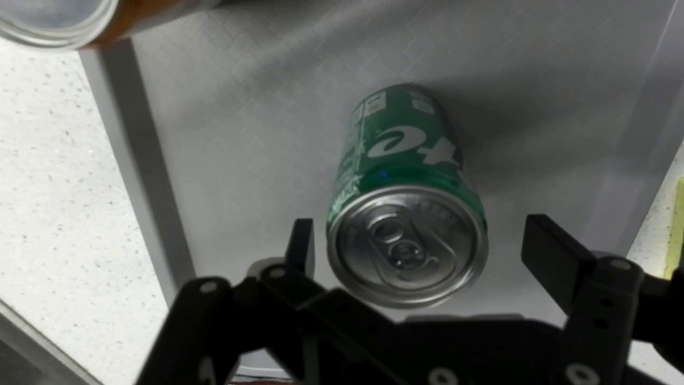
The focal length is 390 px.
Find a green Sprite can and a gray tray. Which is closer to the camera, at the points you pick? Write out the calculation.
Green Sprite can: at (404, 225), depth ~ 12.7 cm
Gray tray: at (552, 74), depth ~ 20.2 cm
Compare the depths: 12.7 < 20.2
Answer: green Sprite can
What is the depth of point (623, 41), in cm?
19.2
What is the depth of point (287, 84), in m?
0.212
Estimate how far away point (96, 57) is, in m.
0.195
